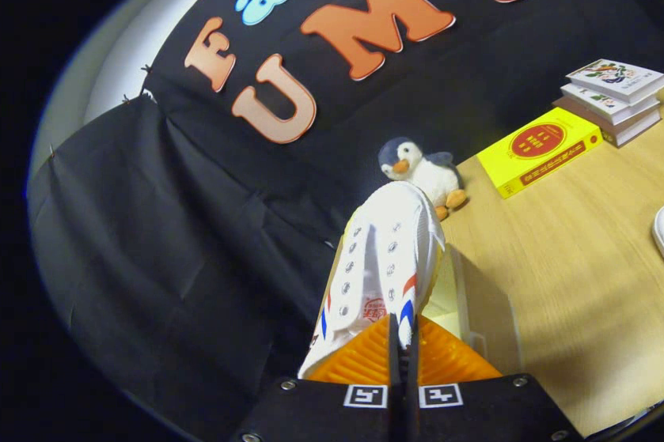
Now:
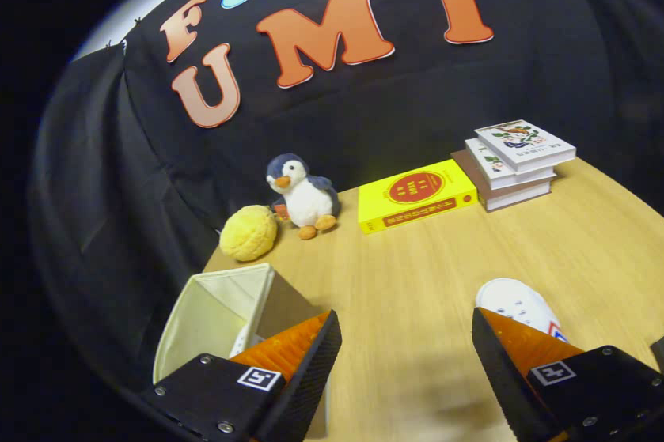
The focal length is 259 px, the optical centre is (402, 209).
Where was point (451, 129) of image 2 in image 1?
[532, 85]
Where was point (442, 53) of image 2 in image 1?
[498, 13]
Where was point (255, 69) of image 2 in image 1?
[319, 70]
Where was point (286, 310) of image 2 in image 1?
[476, 287]
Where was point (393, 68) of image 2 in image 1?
[460, 36]
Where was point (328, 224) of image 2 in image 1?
[459, 200]
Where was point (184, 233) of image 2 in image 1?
[293, 253]
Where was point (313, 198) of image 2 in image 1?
[436, 176]
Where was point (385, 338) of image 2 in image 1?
[576, 296]
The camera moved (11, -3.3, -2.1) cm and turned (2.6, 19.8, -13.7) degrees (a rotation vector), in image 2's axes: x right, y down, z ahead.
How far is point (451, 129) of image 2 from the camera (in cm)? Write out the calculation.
In image 1: (532, 85)
Lens distortion: too large to triangulate
Depth ~ 76.8 cm
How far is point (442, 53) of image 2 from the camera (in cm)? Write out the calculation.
In image 1: (498, 13)
Lens distortion: too large to triangulate
Depth ~ 62.2 cm
